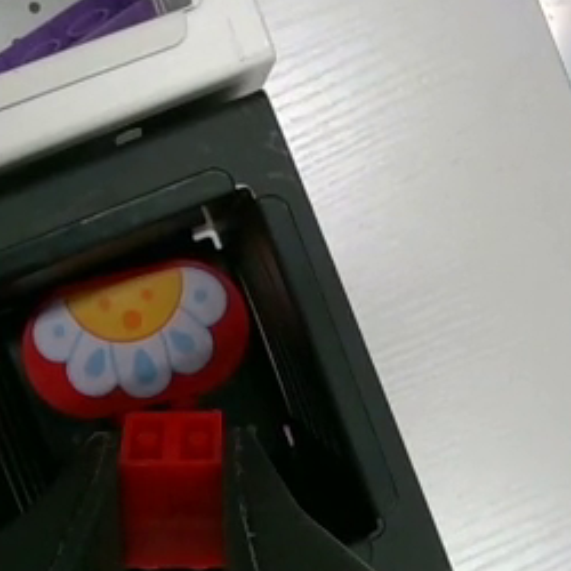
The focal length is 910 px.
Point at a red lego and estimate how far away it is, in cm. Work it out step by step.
Position in the image: (170, 464)
Edge pixels: (171, 412), (171, 567)
Size in the image = 567 - 412 = 155 px
Actual size ≈ 2.5 cm
Distance = focal length * actual size / size in the image = 910 * 2.5 / 155 = 14.7 cm
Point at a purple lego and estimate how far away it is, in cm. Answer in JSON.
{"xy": [115, 7], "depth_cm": 26.0}
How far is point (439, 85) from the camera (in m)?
0.309
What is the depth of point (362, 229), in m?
0.309
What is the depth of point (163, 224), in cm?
18.5
